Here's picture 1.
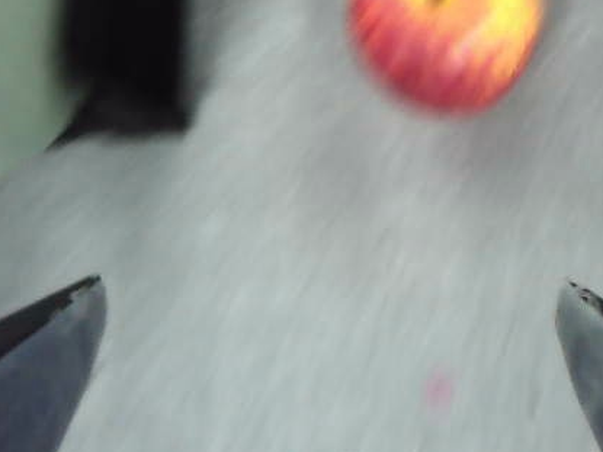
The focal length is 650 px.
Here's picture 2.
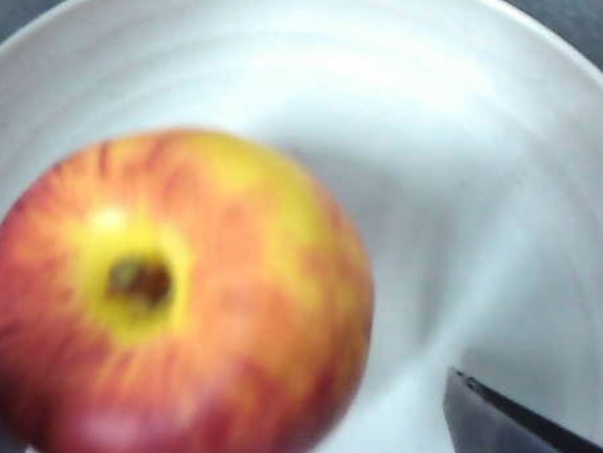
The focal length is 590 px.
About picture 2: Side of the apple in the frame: left.
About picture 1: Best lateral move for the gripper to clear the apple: left.
